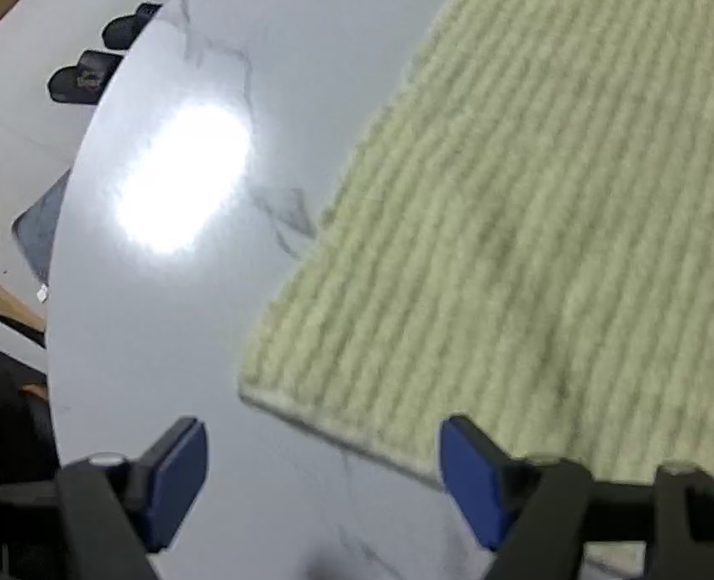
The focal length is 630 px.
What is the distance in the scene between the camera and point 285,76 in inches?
10.56

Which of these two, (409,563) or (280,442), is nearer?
(409,563)

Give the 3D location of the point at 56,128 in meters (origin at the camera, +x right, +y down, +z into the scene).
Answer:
(-0.684, -0.371, 1.285)

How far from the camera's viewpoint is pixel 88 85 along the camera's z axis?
1257mm

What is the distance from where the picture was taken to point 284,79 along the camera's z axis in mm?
268

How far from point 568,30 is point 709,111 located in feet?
0.234

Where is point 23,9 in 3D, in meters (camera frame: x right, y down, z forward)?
(-0.984, -0.841, 1.545)

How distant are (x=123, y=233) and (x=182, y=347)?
0.063 metres

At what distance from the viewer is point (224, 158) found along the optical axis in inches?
10.05

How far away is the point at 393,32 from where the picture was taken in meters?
0.267

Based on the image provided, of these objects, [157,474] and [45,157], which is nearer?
[157,474]

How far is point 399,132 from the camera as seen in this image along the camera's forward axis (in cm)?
24.2

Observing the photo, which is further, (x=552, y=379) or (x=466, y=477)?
(x=552, y=379)

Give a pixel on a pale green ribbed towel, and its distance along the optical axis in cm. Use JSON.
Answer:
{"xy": [647, 194], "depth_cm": 21.0}

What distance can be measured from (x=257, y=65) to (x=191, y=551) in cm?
20.9

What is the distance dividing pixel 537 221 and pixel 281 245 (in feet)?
0.309

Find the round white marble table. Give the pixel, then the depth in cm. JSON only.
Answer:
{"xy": [176, 160], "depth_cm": 26.1}

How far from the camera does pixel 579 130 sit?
0.740ft

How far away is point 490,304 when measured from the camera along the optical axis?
0.671 ft
